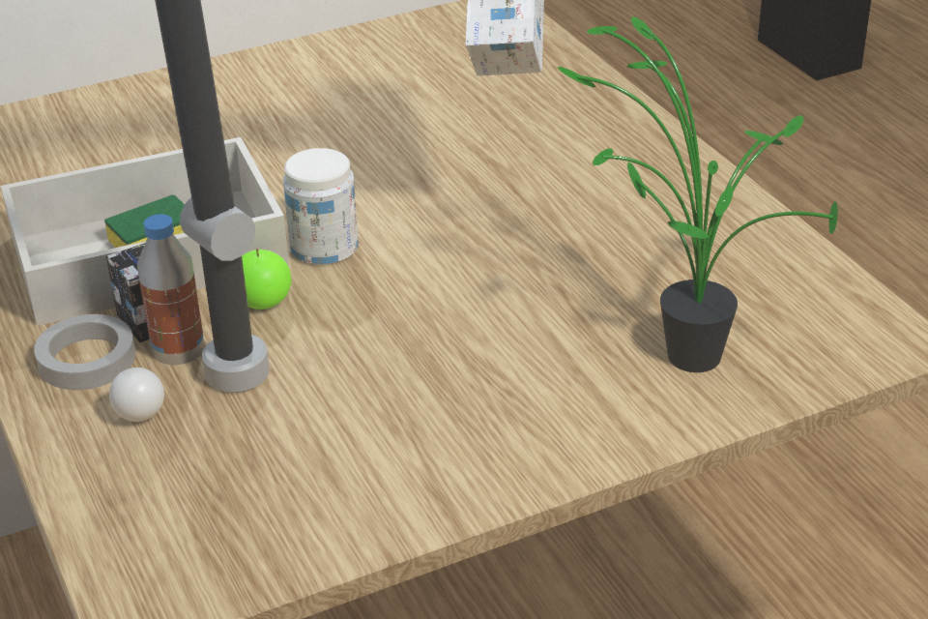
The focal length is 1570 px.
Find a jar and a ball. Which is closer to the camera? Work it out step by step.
Jar: at (320, 206), depth ≈ 183.4 cm
Ball: at (136, 394), depth ≈ 162.3 cm
Depths: 162.3 < 183.4
Closer to the camera: ball
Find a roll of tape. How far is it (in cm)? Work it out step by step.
Pixel: (90, 369)
Edge pixels: (36, 362), (133, 341)
Apparent size = √((133 - 36)² + (362 - 341)²) = 99 px
True size ≈ 10.5 cm
Depth = focal length × true size / apparent size = 1570 × 10.5 / 99 = 166.5 cm
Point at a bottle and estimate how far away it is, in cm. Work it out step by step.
Pixel: (169, 294)
Edge pixels: (142, 293), (195, 285)
Apparent size = √((195 - 142)² + (293 - 285)²) = 54 px
True size ≈ 5.7 cm
Depth = focal length × true size / apparent size = 1570 × 5.7 / 54 = 165.7 cm
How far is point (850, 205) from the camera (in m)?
3.418
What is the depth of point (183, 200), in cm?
200.3
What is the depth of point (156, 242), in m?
1.662
